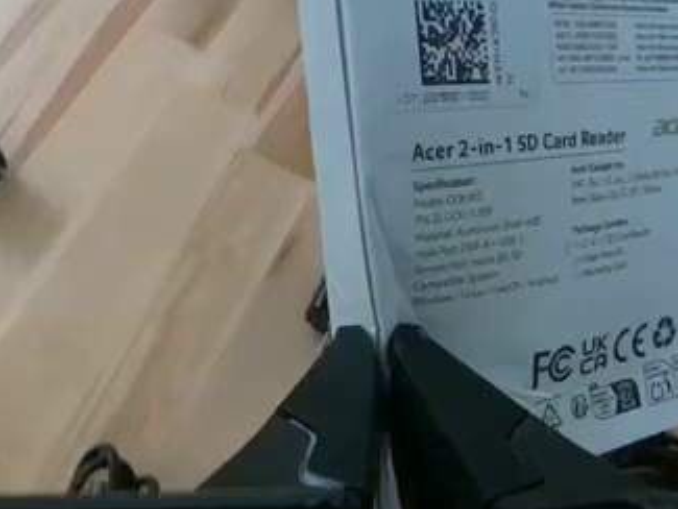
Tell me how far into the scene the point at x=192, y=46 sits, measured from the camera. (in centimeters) 38.1 cm
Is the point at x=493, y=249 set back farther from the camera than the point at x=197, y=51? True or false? false
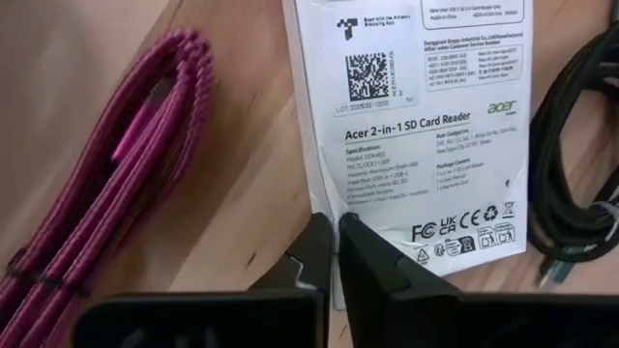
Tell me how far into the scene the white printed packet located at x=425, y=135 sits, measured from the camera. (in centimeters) 11.6 cm
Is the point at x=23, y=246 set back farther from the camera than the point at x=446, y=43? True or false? false
